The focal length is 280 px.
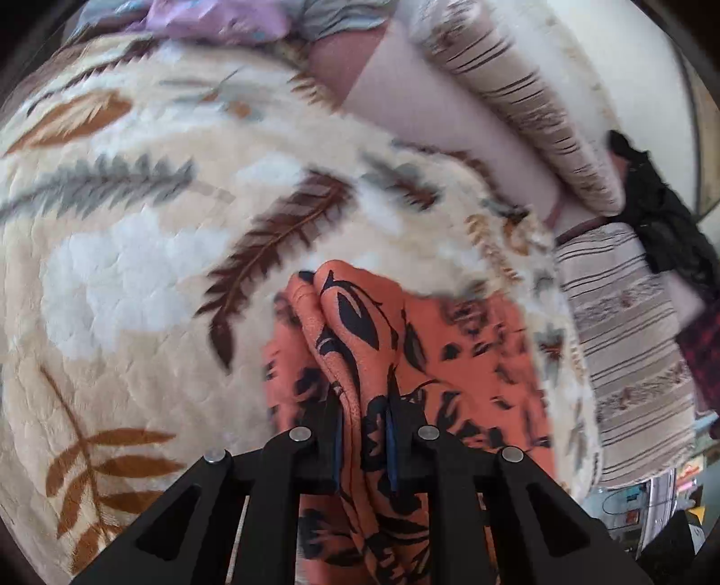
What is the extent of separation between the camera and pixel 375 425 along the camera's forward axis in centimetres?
9.4

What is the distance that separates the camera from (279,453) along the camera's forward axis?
0.224ft

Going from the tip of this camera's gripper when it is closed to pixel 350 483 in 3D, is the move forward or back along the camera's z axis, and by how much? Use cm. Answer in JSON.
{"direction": "back", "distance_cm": 4.1}

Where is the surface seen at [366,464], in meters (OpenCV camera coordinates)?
(0.003, 0.058, 0.092)

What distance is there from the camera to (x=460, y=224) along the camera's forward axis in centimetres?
37.3

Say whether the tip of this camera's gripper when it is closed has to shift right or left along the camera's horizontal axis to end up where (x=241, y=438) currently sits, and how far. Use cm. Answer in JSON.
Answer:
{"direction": "left", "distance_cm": 6.1}

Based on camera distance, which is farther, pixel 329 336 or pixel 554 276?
pixel 554 276

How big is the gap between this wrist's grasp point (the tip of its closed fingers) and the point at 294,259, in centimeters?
10.2

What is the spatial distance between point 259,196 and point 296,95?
233mm

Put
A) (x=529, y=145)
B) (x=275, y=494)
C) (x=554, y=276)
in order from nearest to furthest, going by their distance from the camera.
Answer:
(x=275, y=494) < (x=529, y=145) < (x=554, y=276)

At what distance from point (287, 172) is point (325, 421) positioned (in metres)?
0.209

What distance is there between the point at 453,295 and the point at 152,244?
0.892 feet

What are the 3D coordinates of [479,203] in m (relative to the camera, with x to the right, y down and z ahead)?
(0.230, -0.204, 0.467)

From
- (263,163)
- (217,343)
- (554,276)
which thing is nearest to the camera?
(217,343)

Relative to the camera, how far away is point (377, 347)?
11.3cm

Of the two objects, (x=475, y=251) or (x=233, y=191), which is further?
(x=475, y=251)

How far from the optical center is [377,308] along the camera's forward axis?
5.11 inches

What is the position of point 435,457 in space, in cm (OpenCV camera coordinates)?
(2.1, 4.1, 6.8)

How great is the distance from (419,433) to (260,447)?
3.65 inches

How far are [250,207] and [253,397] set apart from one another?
0.438 feet

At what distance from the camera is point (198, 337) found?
5.17 inches

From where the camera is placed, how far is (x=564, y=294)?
588 millimetres

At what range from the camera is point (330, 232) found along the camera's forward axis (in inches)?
8.59

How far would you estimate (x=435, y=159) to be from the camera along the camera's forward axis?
0.448 metres

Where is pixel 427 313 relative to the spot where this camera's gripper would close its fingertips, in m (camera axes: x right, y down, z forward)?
(0.047, -0.032, 0.054)

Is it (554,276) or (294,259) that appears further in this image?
(554,276)

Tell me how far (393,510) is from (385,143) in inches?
17.01
